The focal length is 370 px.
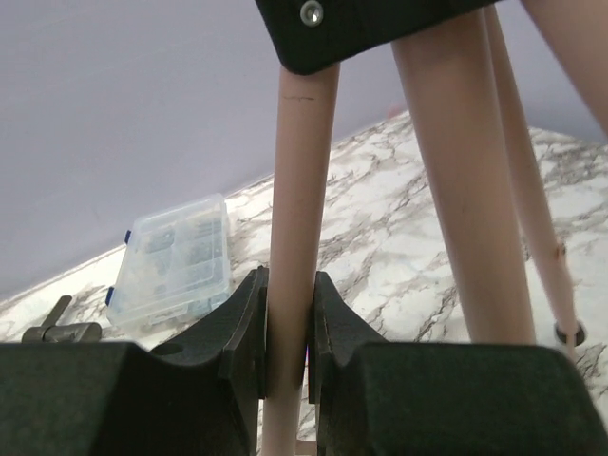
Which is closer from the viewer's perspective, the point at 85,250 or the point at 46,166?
the point at 46,166

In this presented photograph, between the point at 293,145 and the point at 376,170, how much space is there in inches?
20.46

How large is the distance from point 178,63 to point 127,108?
95 mm

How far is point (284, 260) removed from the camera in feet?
0.321

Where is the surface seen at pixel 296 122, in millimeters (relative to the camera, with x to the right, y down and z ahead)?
(-2, -24, 80)

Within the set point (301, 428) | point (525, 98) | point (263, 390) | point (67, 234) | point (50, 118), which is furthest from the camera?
point (525, 98)

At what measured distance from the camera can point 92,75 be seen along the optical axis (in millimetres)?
479

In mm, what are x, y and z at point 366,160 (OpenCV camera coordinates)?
(98, -120, 618)

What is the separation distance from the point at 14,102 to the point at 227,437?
54.9 centimetres

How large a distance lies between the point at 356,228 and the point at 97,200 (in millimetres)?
384

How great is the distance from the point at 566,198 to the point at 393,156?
0.251 metres

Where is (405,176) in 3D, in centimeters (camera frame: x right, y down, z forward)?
(14.6, -8.4, 55.3)

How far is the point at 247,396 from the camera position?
94 millimetres

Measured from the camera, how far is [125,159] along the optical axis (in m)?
0.542

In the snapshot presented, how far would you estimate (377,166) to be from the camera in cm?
59.4

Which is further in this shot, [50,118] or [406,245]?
[50,118]

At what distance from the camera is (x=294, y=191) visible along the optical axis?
87 mm

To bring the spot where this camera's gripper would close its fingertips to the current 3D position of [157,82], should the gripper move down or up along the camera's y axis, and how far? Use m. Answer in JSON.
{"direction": "up", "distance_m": 0.230}

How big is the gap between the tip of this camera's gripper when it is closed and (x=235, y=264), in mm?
346

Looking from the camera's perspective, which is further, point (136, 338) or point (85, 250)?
point (85, 250)

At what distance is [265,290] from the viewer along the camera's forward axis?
12.3cm

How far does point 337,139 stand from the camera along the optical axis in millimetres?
703

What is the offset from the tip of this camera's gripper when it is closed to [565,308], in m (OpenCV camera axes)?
(0.179, 0.031, 0.096)

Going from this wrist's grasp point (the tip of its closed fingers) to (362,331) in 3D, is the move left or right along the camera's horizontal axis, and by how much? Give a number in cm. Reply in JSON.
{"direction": "right", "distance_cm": 1.9}

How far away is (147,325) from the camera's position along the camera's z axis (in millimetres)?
414

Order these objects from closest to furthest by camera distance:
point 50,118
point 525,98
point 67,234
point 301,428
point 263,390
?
point 263,390, point 301,428, point 50,118, point 67,234, point 525,98

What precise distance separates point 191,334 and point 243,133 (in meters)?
0.566
